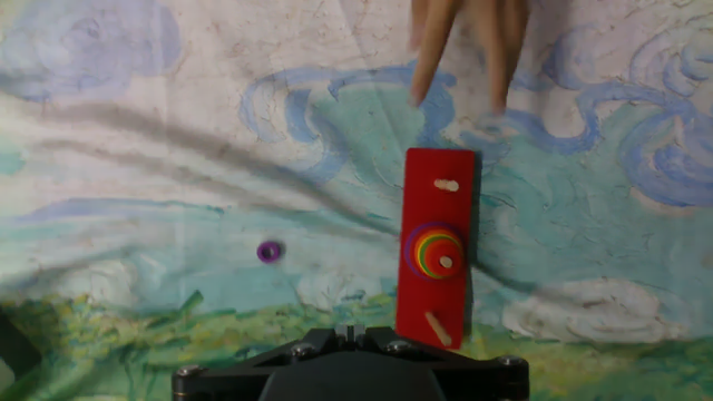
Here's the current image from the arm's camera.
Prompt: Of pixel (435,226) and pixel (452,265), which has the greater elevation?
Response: The one that's higher is pixel (452,265).

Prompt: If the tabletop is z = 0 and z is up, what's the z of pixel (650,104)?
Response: Pixel (650,104) is 0.0 centimetres above the tabletop.

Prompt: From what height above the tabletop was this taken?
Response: The camera is 44.9 centimetres above the tabletop.

